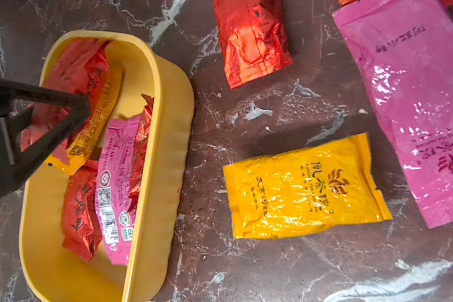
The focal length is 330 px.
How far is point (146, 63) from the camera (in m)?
0.340
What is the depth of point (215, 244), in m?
0.299
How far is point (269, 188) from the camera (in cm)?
23.5
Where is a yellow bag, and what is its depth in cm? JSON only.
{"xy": [299, 192], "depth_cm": 22.5}
